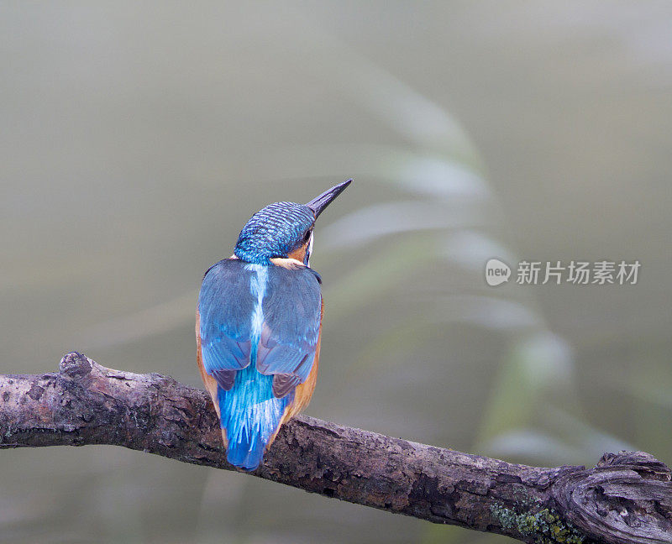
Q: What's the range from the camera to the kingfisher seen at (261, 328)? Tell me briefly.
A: That's 402 mm.
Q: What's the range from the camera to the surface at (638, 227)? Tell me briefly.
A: That's 553 mm.
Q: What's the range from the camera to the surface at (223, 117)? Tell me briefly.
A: That's 543 mm.
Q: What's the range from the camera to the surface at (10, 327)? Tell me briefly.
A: That's 521 mm.
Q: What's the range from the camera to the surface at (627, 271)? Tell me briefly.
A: That's 554 mm.
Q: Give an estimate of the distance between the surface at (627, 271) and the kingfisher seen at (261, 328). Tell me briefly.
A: Around 254 mm.
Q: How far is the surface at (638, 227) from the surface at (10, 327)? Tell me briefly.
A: Best guess: 361 mm.
